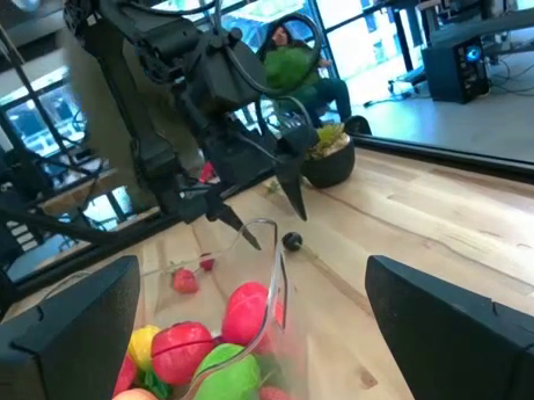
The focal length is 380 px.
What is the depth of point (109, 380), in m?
0.081
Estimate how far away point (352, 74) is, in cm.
404.0
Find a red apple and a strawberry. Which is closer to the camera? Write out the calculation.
Red apple: pixel (184, 342), depth ≈ 31.1 cm
Strawberry: pixel (184, 277), depth ≈ 50.7 cm
Compare the depths: 31.1 < 50.7
Closer to the camera: red apple
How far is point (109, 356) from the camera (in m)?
0.081
